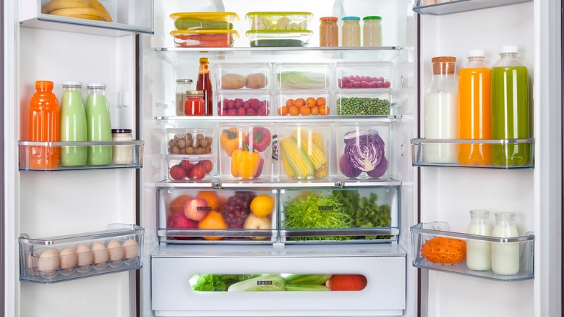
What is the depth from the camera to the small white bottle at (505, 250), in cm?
204.5
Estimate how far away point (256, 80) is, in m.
2.79
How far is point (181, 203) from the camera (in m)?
2.77
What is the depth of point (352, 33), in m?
2.73
